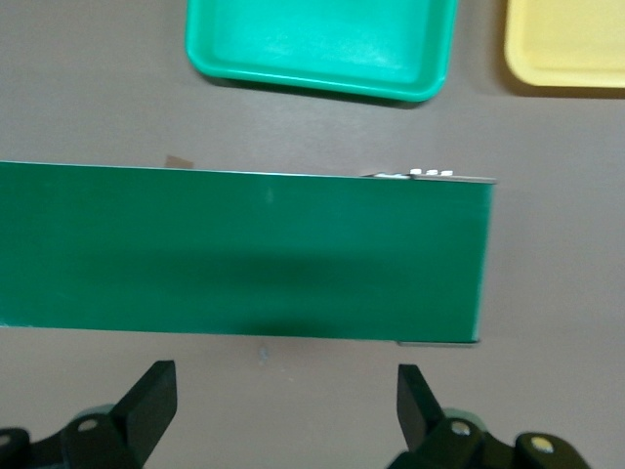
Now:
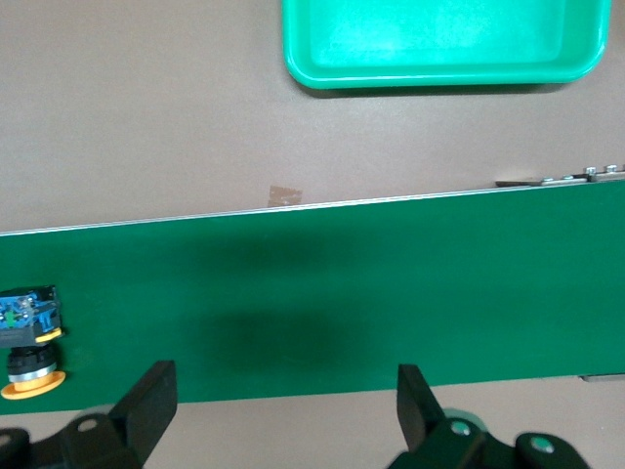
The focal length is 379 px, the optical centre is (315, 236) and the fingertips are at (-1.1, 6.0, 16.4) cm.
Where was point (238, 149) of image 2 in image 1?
[142, 119]
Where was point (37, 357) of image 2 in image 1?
out of view
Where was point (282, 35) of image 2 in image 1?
[185, 27]
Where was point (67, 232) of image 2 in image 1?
out of view
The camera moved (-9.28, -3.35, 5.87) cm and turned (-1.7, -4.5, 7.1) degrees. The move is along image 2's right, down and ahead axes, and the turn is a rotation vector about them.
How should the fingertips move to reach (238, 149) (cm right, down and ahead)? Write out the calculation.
In image 1: (142, 119)
Lens distortion: small
Without the rotation = (142, 119) rotated by (1.7, 4.5, -7.1) degrees = (162, 131)
Parallax in x = 162 - 238 = -76 px
Pixels from centre = 162 - 315 = -153 px
Depth = (focal length × move right - pixels from centre × move ahead) / parallax = (379 × (-9.28) - (-153) × 5.87) / (-76) = (-3517.12 - (-898.11)) / (-76) = -2619.01 / (-76) = 34.5 cm
Right of the camera = (x - centre x) × depth / focal length = (238 - 315) × 34.5 / 379 = -7.0 cm
Down from the camera = (y - centre y) × depth / focal length = (149 - 236) × 34.5 / 379 = -7.9 cm
Offset = (right, down, depth) - fingertips = (-7.0, -7.9, 34.5) - (-1.1, 6.0, 16.4) = (-5.9, -13.9, 18.1) cm
Between the fingers? no
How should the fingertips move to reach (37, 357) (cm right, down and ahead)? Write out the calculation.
In image 1: out of view, so can't triangulate
Depth ≈ 28.4 cm
Right of the camera ≈ -21.1 cm
Down from the camera ≈ 9.2 cm
Offset = (right, down, depth) - fingertips = (-21.1, 9.2, 28.4) - (-1.1, 6.0, 16.4) = (-20.0, 3.2, 12.0) cm
Between the fingers? no
